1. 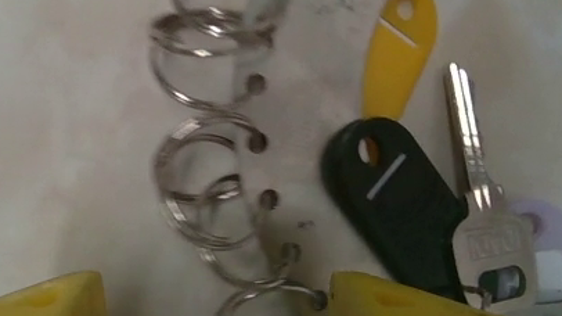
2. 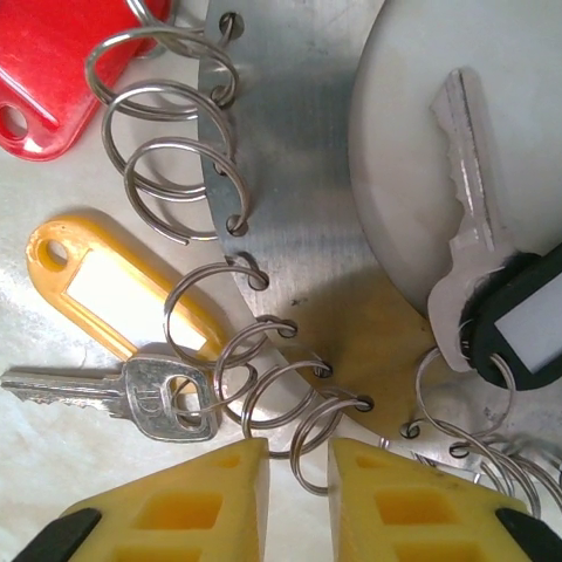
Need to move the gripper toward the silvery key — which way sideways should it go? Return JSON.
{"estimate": "left"}
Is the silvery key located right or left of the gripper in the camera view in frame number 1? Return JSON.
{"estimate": "right"}
